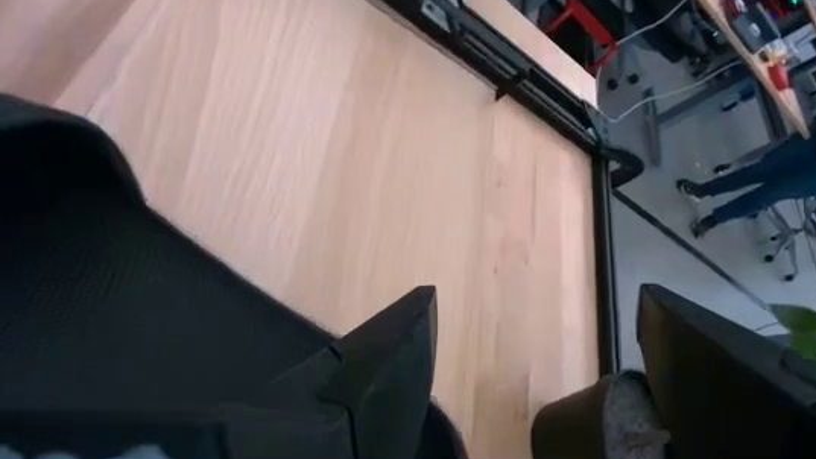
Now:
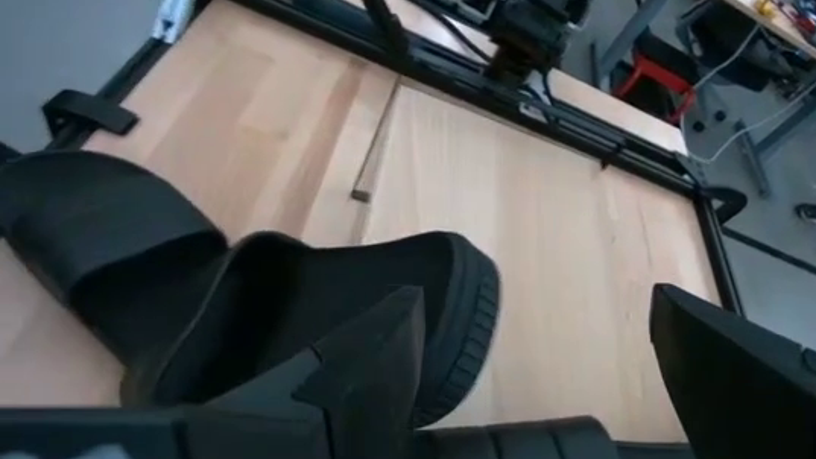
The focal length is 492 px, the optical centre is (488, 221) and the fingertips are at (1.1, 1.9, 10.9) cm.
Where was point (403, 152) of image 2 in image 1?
[203, 2]
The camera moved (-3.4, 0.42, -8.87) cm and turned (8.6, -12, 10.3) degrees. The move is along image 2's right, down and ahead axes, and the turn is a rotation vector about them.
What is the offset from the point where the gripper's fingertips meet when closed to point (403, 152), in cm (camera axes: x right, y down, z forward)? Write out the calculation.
Match in image 1: (203, 2)
Lens distortion: small
With the camera's turn undone = (203, 2) rotated by (-8.6, 12, -10.3) degrees = (313, 139)
Parallax in x = 313 - 403 = -90 px
Pixels from centre = 313 - 488 = -175 px
Depth = (focal length * move right - pixels from centre * move ahead) / parallax = (492 * (-3.4) - (-175) * (-8.87)) / (-90) = (-1672.8 - 1552.25) / (-90) = -3225.05 / (-90) = 35.8 cm
Right of the camera = (x - centre x) * depth / focal length = (403 - 488) * 35.8 / 492 = -6.2 cm
Down from the camera = (y - centre y) * depth / focal length = (152 - 221) * 35.8 / 492 = -5.0 cm
Offset = (right, down, depth) - fingertips = (-6.2, -5.0, 35.8) - (1.1, 1.9, 10.9) = (-7.3, -6.9, 24.9) cm
If I closed now, would that point be between the fingertips? no
